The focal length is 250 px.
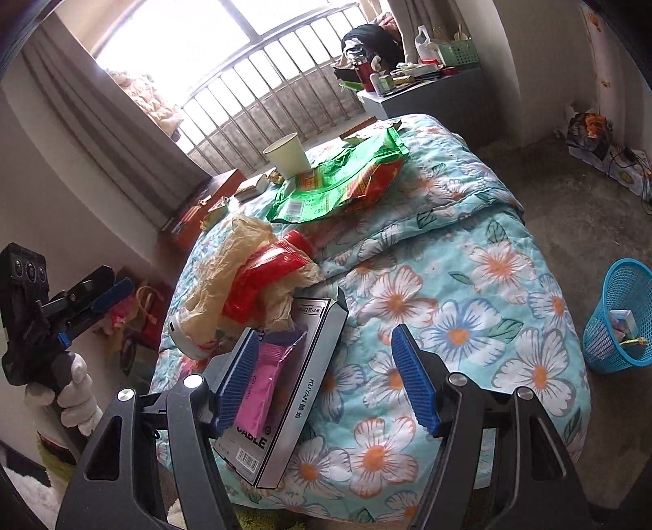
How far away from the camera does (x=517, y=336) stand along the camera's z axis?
5.72 inches

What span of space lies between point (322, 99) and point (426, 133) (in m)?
2.06

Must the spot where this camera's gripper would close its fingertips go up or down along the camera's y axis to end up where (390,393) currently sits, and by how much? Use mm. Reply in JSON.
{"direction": "down", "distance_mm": 63}

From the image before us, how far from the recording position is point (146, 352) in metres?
1.12

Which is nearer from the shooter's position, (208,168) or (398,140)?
(398,140)

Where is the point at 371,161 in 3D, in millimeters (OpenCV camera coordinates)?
(67, -150, 322)

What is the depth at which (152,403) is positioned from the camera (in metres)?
0.07

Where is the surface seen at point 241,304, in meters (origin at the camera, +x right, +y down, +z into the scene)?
(-0.074, 0.032, 0.219)

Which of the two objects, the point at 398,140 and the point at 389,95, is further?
the point at 389,95

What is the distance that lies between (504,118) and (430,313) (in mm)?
1341

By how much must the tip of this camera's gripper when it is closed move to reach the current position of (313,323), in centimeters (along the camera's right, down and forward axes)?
(-1.0, 1.2, 9.5)

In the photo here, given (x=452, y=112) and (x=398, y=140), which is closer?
(x=398, y=140)

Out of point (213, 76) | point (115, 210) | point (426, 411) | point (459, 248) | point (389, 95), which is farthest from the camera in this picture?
point (213, 76)

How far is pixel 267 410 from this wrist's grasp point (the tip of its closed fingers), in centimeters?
9.9

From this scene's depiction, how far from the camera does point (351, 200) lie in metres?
0.29

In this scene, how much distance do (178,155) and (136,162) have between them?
29.2 cm

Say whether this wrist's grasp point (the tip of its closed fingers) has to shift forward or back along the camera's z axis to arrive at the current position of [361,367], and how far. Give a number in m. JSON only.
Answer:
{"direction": "forward", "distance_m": 0.077}

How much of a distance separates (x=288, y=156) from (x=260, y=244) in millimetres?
223

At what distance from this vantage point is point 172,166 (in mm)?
1198

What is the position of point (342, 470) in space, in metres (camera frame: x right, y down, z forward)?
(0.016, 0.160, 0.152)

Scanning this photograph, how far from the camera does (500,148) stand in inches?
35.36

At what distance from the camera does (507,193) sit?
22.7 centimetres

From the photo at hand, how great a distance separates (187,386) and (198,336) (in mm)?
143

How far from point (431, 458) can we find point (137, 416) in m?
0.18

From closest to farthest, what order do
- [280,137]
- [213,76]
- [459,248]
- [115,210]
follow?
[459,248] < [115,210] < [213,76] < [280,137]

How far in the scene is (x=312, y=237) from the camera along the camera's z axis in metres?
0.34

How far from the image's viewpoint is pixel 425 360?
8.8 cm
